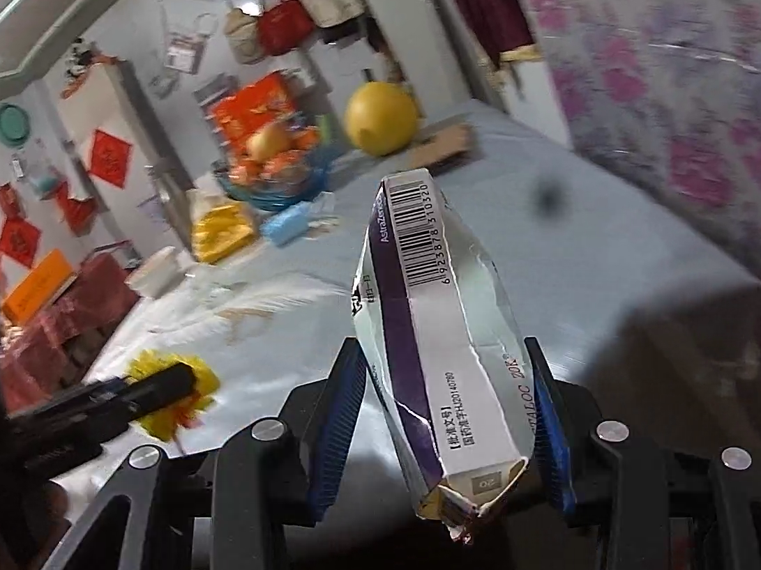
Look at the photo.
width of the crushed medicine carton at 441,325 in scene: 1.5 in.
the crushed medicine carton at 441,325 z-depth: 4.3 in.
